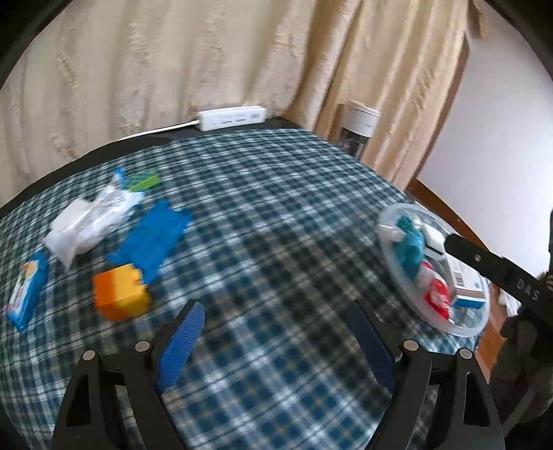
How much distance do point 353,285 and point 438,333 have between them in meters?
0.13

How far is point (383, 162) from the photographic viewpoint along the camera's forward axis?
97.3 centimetres

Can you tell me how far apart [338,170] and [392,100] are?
26.15 inches

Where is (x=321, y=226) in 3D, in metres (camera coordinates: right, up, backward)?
(0.055, 0.022, -0.266)

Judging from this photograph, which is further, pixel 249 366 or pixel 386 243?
pixel 386 243

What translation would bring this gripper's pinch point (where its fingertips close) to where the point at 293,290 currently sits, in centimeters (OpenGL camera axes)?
(1.5, -1.0, -6.7)

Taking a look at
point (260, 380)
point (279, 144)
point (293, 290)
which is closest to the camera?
point (260, 380)

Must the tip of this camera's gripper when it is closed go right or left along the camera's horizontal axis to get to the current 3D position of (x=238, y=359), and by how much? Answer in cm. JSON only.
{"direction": "left", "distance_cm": 3.0}

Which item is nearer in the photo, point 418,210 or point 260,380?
point 260,380

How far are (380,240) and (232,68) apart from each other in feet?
1.58

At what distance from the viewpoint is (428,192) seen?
6.831 feet

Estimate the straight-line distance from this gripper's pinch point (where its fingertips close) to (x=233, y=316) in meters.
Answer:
0.06

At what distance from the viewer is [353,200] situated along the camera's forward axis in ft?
1.05

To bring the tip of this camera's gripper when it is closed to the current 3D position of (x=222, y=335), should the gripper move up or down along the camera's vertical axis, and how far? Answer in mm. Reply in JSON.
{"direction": "down", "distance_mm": 39}

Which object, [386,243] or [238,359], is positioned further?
[386,243]

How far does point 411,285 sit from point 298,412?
6.19 inches

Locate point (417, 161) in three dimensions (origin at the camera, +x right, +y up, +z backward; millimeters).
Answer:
(898, 531, -1088)

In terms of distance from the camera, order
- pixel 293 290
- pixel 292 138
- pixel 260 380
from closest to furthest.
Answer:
pixel 260 380 < pixel 293 290 < pixel 292 138

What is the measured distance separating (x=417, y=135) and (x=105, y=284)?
1431mm

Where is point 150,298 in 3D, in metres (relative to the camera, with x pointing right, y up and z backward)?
(-0.114, -0.049, -0.162)

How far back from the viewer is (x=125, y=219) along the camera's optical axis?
205 mm

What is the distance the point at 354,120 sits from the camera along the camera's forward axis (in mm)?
557

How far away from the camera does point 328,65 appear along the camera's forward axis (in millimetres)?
406

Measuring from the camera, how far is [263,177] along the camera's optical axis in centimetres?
31.8

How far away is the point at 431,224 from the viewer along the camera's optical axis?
301 mm

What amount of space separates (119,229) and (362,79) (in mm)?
801

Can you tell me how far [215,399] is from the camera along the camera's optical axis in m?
0.12
